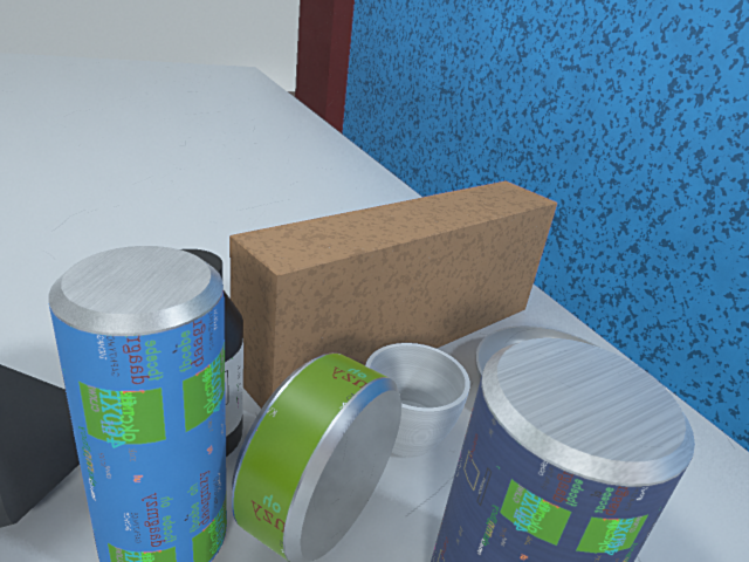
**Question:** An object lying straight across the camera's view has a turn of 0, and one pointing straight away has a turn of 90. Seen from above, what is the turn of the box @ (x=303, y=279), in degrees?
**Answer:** 40

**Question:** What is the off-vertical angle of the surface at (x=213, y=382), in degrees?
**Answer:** 0

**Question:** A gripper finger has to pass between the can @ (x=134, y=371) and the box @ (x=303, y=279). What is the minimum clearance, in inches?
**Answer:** 2

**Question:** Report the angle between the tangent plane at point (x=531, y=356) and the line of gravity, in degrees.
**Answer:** 90

